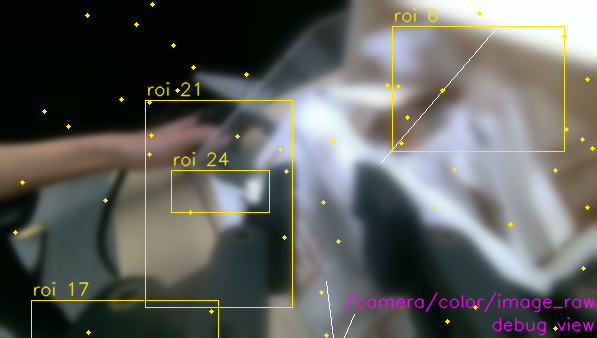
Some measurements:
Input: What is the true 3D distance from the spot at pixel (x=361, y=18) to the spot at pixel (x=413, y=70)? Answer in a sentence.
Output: The distance is about 40mm.
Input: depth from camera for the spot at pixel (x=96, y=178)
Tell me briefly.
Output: Roughly 1560mm.
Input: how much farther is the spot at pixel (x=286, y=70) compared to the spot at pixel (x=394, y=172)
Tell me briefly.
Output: by 51mm
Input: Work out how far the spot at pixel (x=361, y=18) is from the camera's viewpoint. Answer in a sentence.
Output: It's about 155mm away.
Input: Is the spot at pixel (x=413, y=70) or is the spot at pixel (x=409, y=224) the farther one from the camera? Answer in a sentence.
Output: I'd go with the spot at pixel (x=413, y=70).
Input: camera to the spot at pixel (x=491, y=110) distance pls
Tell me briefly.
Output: Depth: 117mm.
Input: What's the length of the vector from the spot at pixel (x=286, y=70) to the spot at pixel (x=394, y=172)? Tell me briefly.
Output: ~83mm
